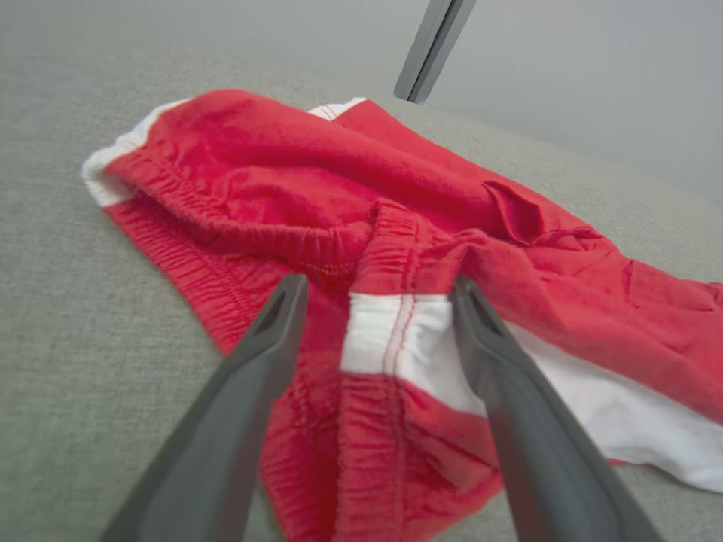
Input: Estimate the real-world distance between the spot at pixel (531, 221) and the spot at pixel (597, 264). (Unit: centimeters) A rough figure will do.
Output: ~6 centimeters.
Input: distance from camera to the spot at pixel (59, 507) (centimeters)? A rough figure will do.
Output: ~9 centimeters.
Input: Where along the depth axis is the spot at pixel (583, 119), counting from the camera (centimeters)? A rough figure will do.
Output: ~67 centimeters.
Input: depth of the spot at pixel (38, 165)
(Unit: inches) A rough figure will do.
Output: ~6 inches.
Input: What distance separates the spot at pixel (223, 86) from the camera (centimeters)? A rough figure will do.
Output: ~24 centimeters.
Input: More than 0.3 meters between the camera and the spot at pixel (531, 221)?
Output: No.
